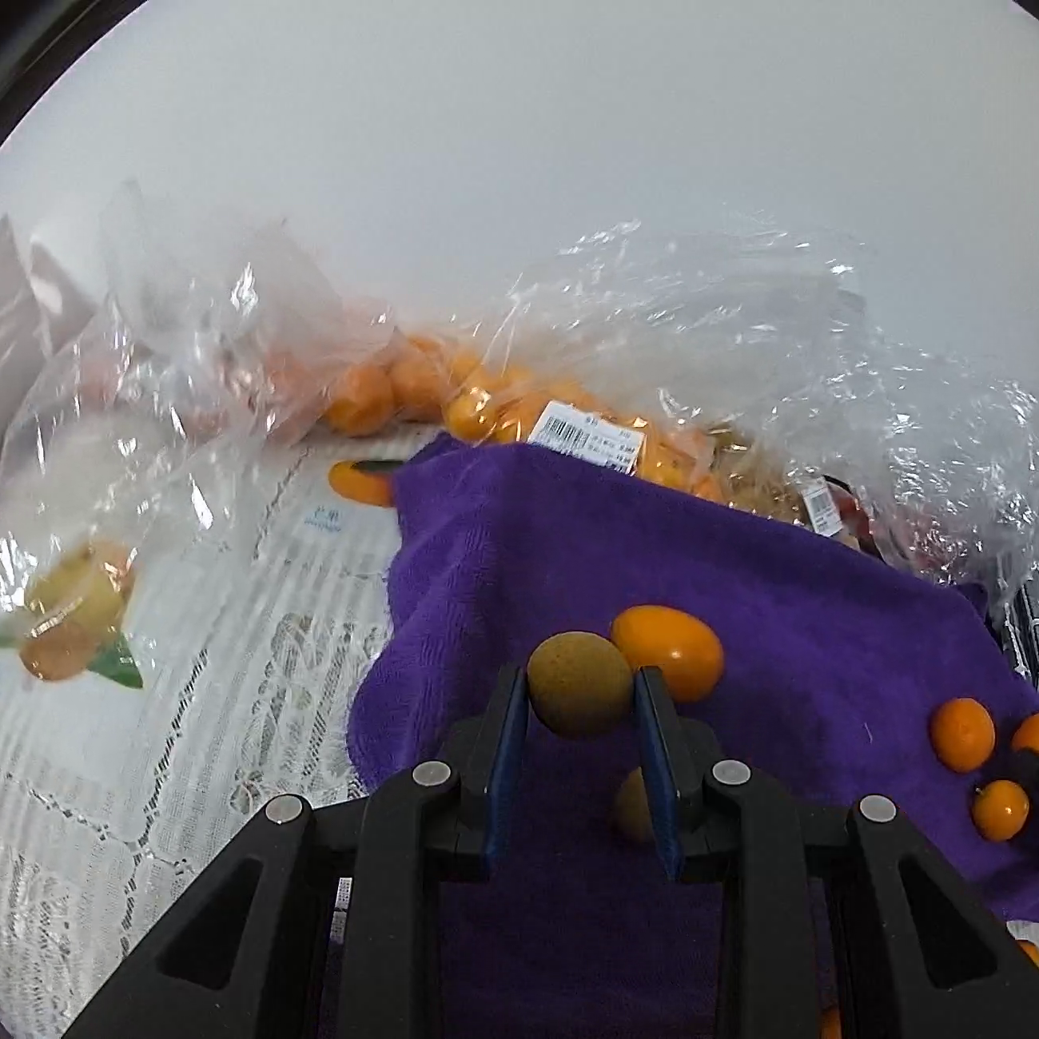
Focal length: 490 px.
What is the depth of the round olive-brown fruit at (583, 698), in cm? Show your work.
Physical size ≈ 2.6 cm
Edges: (571, 631), (591, 735)
Apparent size = √((591 - 571)² + (735 - 631)²) = 106 px
Depth = focal length · physical size / apparent size = 490 · 2.6 / 106 = 12.0 cm
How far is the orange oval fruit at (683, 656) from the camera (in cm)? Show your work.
Physical size ≈ 4.2 cm
Edges: (624, 610), (718, 683)
Apparent size = √((718 - 624)² + (683 - 610)²) = 119 px
Depth = focal length · physical size / apparent size = 490 · 4.2 / 119 = 17.3 cm
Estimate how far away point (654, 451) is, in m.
0.263
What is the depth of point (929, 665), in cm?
24.5
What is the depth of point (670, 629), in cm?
16.5
